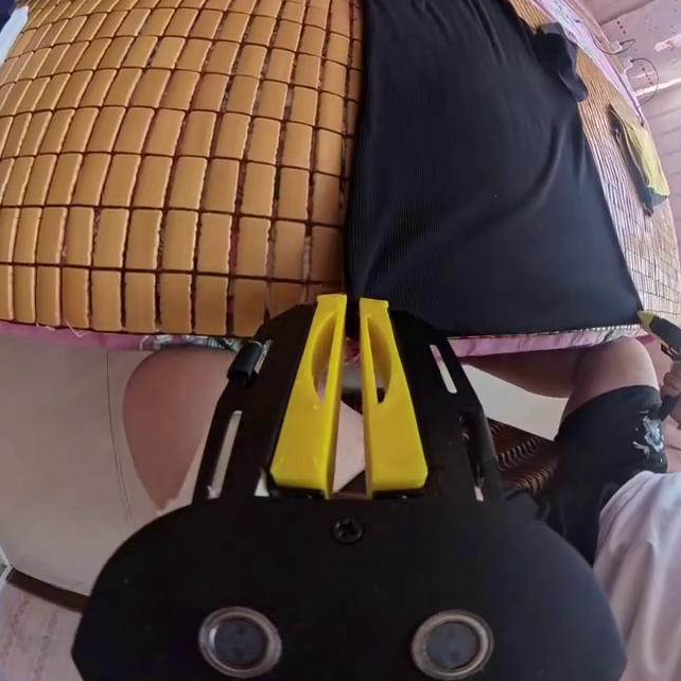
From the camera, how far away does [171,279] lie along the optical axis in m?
0.180

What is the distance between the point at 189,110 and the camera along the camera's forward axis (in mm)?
168

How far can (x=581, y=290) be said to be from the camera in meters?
0.340

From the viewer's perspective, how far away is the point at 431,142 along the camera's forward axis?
0.238m

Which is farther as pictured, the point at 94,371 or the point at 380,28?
the point at 94,371

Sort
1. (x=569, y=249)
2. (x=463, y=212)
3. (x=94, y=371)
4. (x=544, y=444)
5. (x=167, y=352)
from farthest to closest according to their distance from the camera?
(x=94, y=371), (x=544, y=444), (x=569, y=249), (x=463, y=212), (x=167, y=352)

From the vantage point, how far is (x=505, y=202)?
0.279 m

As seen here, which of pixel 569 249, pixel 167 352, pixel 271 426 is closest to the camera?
pixel 271 426

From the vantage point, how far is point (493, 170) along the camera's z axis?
0.271 m

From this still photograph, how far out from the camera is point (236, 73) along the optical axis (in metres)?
0.174

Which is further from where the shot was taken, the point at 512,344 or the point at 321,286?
the point at 512,344

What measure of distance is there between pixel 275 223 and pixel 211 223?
0.147ft

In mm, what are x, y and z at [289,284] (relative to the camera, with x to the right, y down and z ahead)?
(-36, -38, 206)

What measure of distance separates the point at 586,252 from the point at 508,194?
19.7cm

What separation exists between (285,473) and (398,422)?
31mm

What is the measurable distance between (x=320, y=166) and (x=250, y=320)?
129 mm

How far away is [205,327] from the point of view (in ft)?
0.639

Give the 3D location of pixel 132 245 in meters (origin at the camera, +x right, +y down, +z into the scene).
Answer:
(-0.142, -0.059, 0.167)

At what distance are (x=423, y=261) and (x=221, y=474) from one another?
0.224 metres

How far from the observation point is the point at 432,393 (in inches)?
3.26

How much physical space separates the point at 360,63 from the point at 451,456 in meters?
0.327

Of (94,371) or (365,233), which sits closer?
(365,233)

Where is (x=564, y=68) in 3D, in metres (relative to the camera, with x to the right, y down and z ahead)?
(0.439, -0.513, 0.312)
